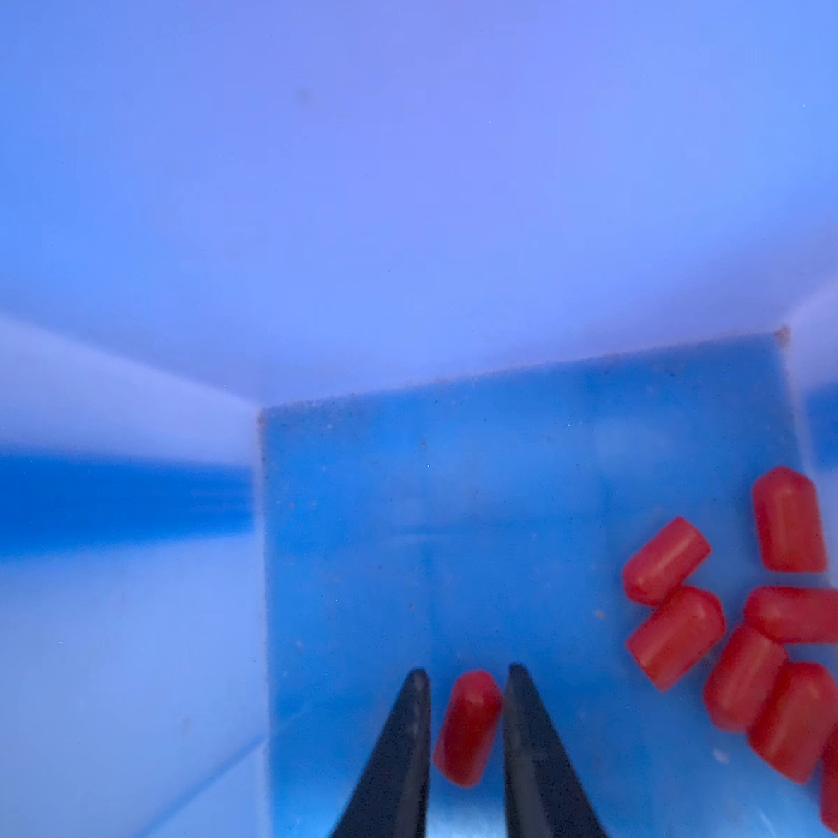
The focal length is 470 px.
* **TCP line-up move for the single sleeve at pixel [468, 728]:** Left 1 mm, then down 14 mm
